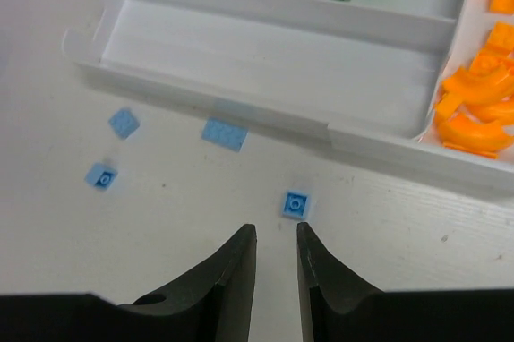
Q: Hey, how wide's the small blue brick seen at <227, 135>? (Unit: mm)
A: I'd put it at 17 millimetres.
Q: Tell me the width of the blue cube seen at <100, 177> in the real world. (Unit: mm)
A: About 18 millimetres across.
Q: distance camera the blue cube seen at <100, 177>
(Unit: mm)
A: It's about 258 millimetres away.
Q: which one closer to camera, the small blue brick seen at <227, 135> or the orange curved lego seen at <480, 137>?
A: The orange curved lego is closer.
